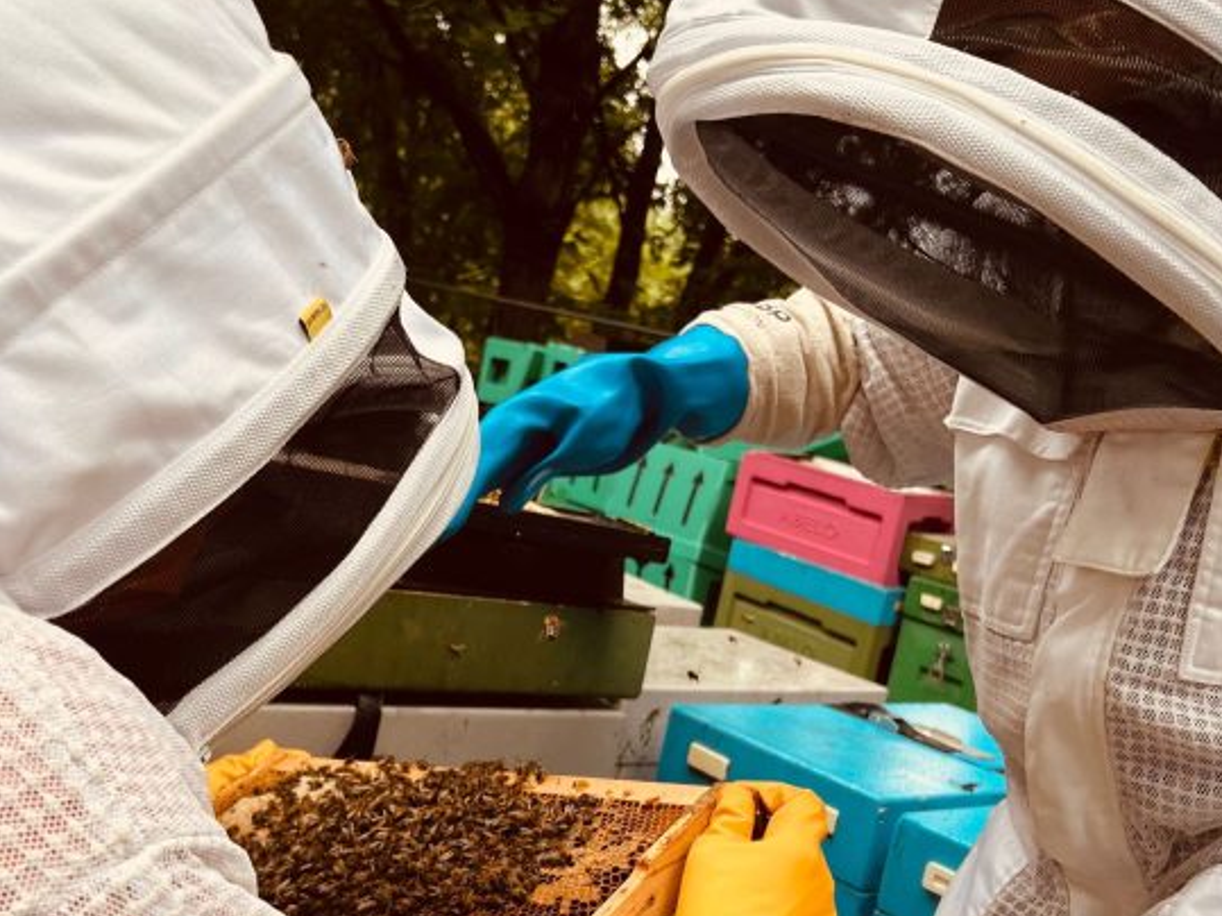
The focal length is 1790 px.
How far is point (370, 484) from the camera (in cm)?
105.1
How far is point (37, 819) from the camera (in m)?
0.830
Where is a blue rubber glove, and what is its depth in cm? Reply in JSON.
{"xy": [608, 413], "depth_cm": 159.0}
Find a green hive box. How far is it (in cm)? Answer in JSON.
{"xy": [488, 649], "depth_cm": 172.6}
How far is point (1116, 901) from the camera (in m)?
1.251
